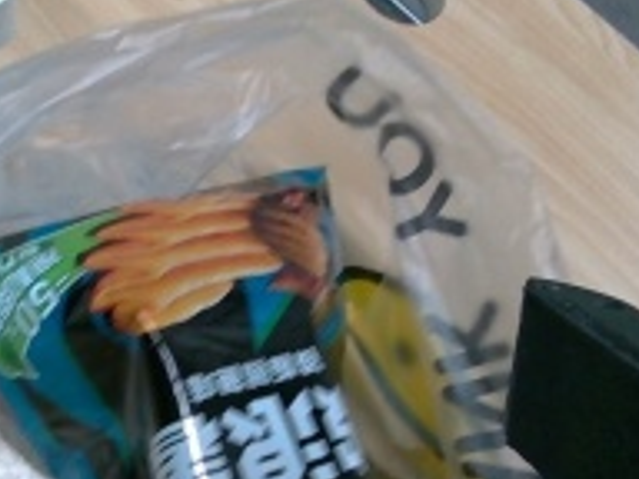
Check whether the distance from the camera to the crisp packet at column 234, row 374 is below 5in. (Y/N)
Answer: N.
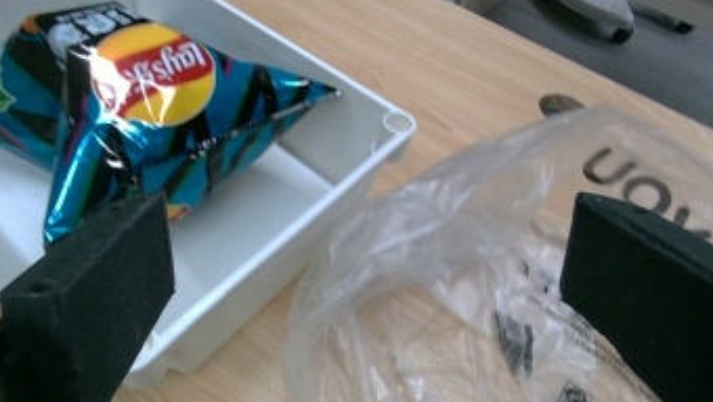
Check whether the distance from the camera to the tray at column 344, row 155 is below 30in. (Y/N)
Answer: Y.
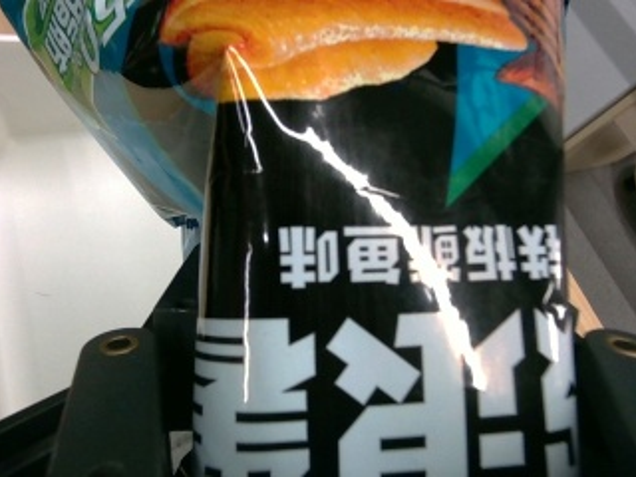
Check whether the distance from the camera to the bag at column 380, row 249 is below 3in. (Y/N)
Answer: Y.
